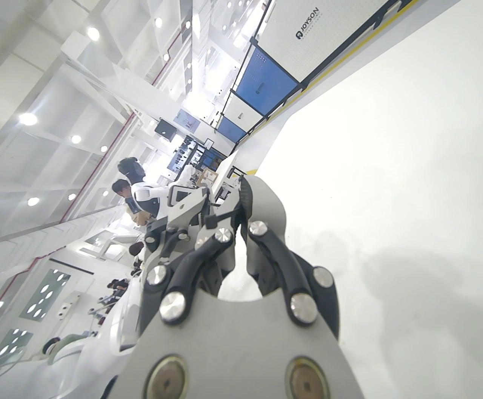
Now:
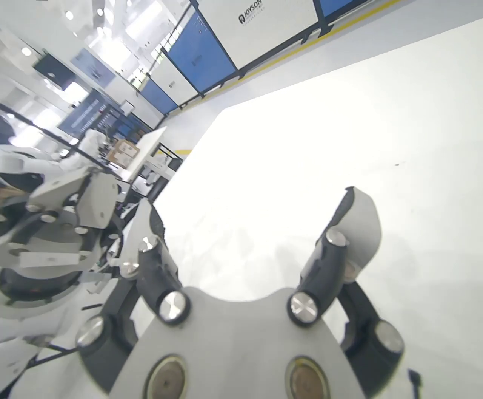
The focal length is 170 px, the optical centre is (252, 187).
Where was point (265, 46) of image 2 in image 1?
[323, 51]
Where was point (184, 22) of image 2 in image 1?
[246, 62]
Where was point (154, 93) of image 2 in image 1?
[227, 127]
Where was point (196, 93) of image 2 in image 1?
[261, 117]
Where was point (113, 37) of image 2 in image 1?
[197, 94]
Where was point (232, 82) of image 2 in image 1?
[294, 96]
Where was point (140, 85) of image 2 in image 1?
[216, 124]
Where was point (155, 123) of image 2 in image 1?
[229, 152]
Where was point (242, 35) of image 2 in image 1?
[300, 49]
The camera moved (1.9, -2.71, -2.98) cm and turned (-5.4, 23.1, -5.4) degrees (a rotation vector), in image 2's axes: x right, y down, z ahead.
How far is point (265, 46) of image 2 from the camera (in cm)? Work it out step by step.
In image 1: (323, 51)
Lens distortion: small
Corrected for the turn = (323, 51) rotated by (5.4, -23.1, 5.4) degrees = (266, 42)
Disparity in y = 42 - 46 = -4 px, too small to triangulate
Depth ≈ 227.7 cm
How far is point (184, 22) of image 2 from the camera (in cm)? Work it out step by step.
In image 1: (246, 62)
Lens distortion: small
Corrected for the turn = (246, 62) rotated by (5.4, -23.1, 5.4) degrees = (184, 18)
Disparity in y = 18 - 22 = -4 px, too small to triangulate
Depth ≈ 241.3 cm
